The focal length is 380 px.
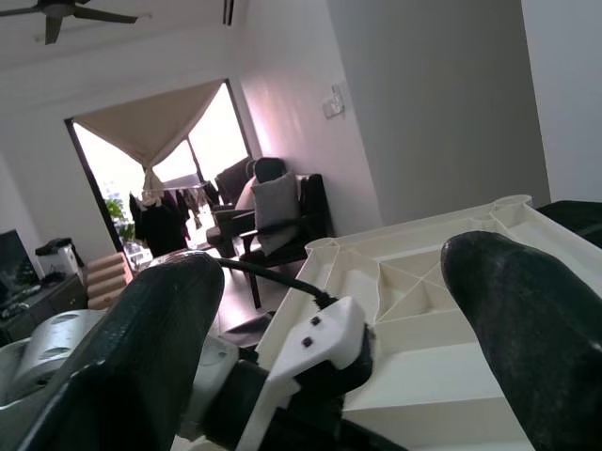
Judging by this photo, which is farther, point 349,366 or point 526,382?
point 349,366

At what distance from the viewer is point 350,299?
0.20 meters

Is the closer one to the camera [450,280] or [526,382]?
[526,382]

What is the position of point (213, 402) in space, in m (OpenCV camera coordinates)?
(-0.046, 0.095, 0.197)

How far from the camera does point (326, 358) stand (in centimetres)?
17.6

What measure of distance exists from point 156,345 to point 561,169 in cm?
93.1

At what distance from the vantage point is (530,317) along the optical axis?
69mm

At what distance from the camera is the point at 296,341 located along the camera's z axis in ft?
0.65

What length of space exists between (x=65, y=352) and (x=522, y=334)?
24.0 centimetres

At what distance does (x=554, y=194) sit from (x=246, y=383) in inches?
33.14

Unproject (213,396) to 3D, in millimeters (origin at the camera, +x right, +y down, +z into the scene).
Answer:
(-47, 92, 197)

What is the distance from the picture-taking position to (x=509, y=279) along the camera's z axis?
7.2 centimetres

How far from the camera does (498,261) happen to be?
0.08m

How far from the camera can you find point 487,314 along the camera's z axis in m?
0.08

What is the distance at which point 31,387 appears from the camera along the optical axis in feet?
0.69

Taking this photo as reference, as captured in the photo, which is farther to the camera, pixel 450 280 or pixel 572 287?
pixel 450 280

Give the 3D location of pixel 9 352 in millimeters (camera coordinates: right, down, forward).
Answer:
(-184, 84, 238)

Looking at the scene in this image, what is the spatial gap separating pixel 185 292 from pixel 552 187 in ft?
3.03

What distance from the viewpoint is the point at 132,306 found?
2.65 inches

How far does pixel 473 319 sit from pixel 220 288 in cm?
6.5

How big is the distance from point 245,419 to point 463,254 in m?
0.15

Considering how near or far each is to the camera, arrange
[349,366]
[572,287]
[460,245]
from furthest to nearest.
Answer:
[349,366], [460,245], [572,287]

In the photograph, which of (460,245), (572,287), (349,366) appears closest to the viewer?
(572,287)
